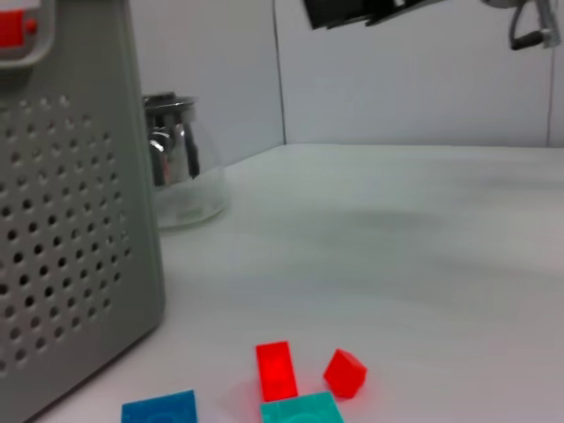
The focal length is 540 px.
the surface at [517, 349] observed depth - 28 cm.
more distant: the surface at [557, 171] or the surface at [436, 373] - The surface at [557, 171].
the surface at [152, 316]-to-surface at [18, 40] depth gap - 5 cm.
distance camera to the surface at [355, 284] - 37 cm.
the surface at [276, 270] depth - 40 cm.
